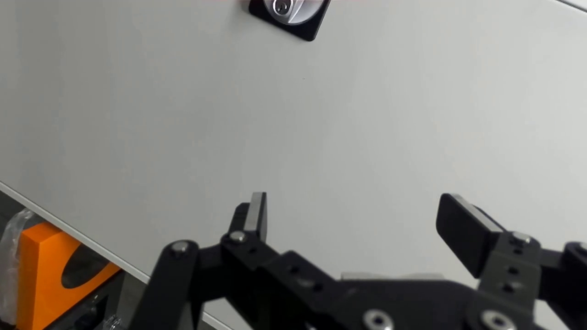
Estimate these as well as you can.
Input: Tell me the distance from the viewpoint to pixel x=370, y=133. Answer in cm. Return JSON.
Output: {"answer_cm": 39}
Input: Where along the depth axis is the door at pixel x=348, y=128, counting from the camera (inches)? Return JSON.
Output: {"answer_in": 15}
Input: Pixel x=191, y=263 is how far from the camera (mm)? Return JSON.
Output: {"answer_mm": 100}
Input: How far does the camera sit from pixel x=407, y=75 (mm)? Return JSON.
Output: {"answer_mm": 353}
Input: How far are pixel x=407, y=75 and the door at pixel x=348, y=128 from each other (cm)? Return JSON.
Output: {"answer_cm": 9}
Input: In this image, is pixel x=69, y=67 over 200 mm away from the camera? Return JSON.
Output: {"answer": true}
